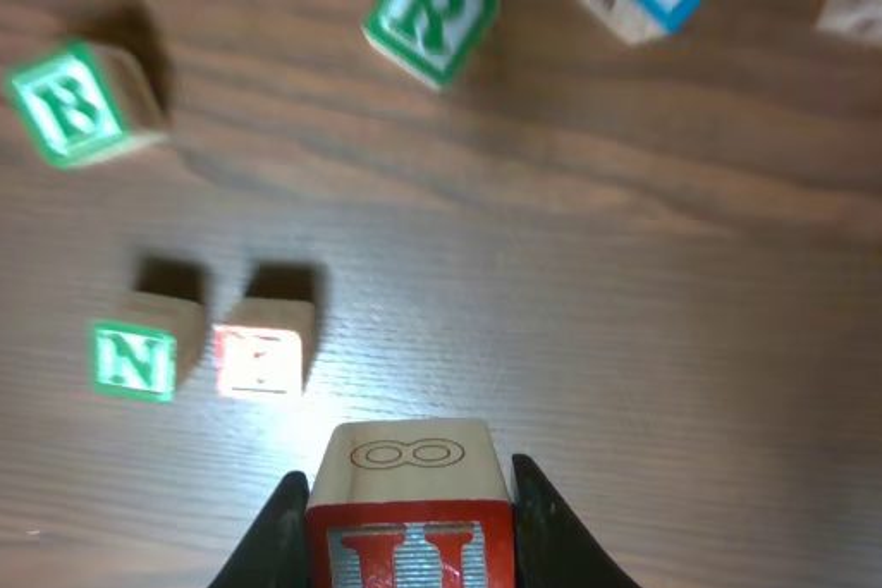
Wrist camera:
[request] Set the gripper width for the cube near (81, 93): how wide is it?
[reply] 41 mm
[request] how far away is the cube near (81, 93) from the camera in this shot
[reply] 171 mm
